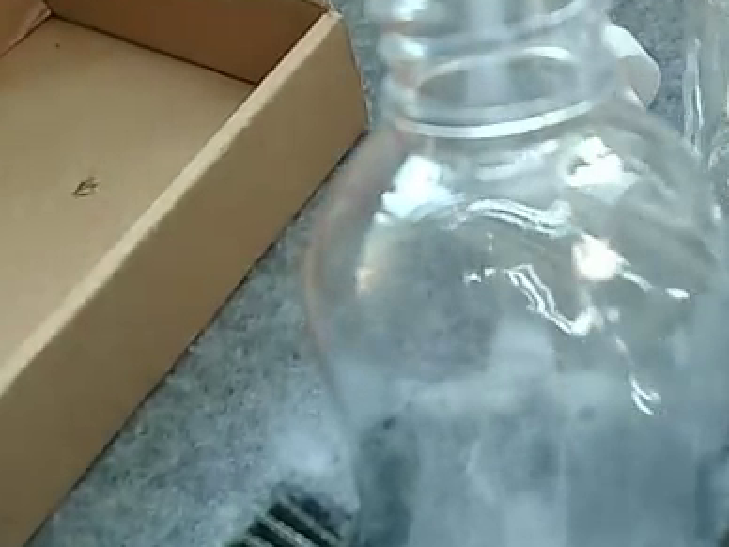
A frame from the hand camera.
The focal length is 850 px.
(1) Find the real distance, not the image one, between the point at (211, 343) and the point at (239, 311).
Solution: around 1.1 cm
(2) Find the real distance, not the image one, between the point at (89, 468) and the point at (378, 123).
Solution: around 12.6 cm
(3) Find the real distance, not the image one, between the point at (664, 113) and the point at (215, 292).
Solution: around 13.6 cm
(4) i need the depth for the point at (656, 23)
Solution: around 26.0 cm
